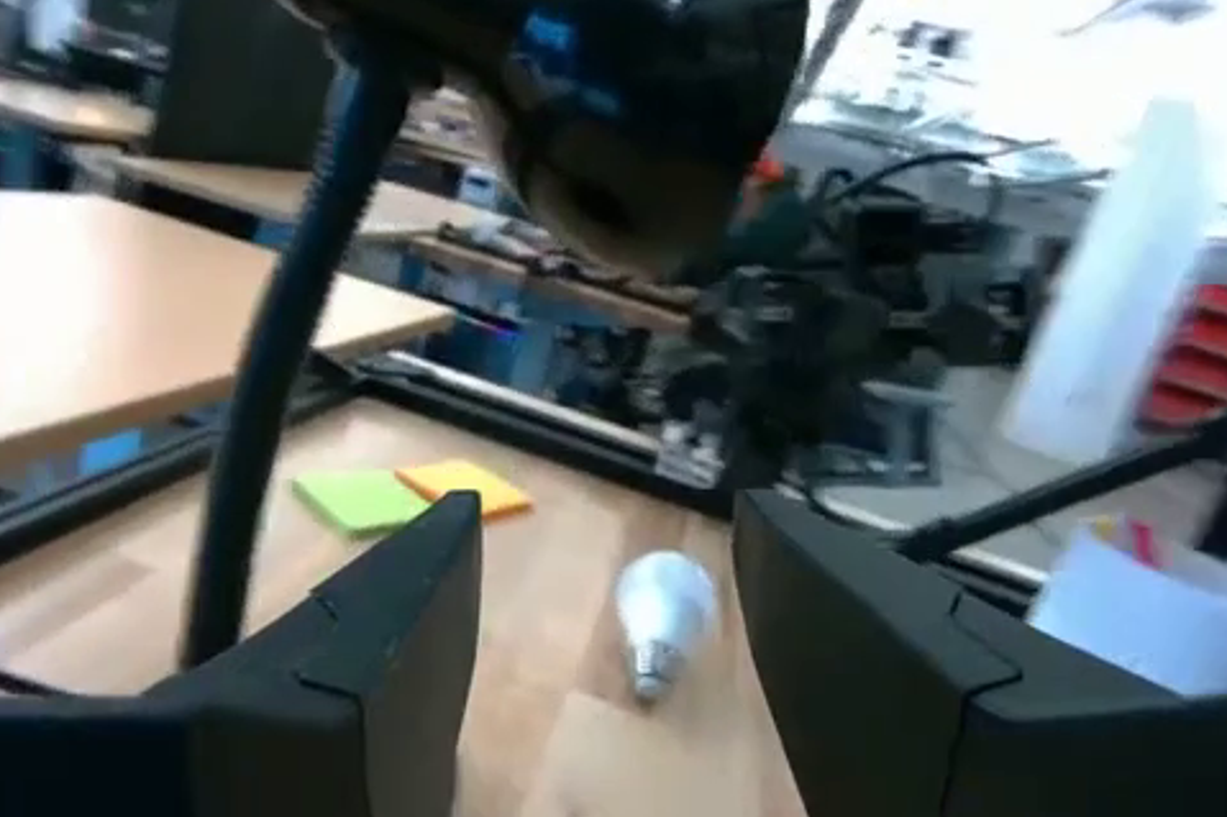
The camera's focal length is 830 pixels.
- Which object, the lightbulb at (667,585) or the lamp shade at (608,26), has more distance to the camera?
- The lightbulb
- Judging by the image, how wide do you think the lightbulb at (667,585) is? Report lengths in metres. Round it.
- Around 0.05 m
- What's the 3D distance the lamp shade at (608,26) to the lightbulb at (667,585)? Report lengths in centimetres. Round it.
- Around 32 cm
